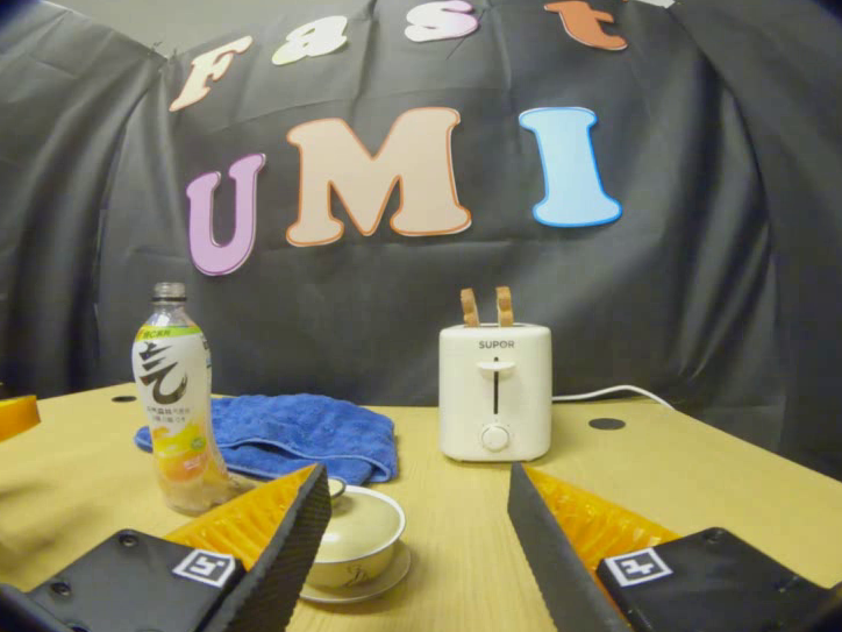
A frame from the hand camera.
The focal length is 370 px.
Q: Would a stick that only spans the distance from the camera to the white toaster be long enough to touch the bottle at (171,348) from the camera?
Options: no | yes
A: yes
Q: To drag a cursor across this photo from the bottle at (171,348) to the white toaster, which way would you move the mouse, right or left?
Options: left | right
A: right
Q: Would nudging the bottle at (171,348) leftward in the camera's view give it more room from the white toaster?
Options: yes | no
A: yes
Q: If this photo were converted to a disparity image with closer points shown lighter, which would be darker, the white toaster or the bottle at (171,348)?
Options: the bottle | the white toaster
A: the white toaster
